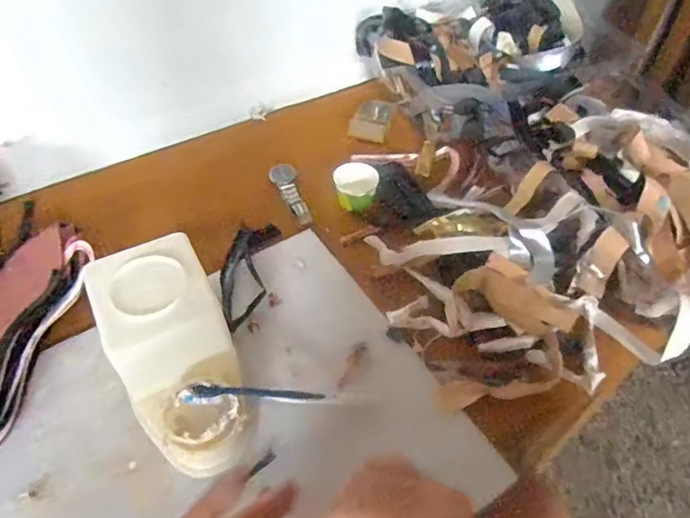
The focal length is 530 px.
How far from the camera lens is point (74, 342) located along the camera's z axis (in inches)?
22.55

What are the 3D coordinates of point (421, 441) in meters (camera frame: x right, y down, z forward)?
(0.072, 0.170, 0.500)

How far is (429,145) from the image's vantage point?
0.792m

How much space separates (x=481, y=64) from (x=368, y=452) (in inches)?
21.90

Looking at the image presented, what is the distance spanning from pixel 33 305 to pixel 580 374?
1.843 feet

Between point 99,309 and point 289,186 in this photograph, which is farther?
point 289,186

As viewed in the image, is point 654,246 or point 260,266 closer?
point 654,246

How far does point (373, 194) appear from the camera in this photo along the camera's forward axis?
70.7cm

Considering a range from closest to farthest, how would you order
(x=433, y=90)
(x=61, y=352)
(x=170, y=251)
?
(x=170, y=251) < (x=61, y=352) < (x=433, y=90)

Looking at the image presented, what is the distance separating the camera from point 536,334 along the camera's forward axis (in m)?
0.556

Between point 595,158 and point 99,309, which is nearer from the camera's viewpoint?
point 99,309

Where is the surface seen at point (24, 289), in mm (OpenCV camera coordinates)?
(-327, 31, 564)

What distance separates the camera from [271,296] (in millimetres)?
617

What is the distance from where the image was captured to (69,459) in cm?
50.3

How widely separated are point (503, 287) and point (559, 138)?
0.787ft

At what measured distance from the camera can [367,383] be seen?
53.5 cm

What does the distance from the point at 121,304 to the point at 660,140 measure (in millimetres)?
682

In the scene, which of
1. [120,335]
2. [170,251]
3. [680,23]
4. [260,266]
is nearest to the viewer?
[120,335]

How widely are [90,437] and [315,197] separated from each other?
0.386 meters

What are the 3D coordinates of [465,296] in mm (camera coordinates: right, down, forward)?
(136, 42, 595)

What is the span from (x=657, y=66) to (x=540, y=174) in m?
0.490

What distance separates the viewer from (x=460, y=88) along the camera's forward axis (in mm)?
712

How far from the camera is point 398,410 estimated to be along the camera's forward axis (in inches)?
20.24
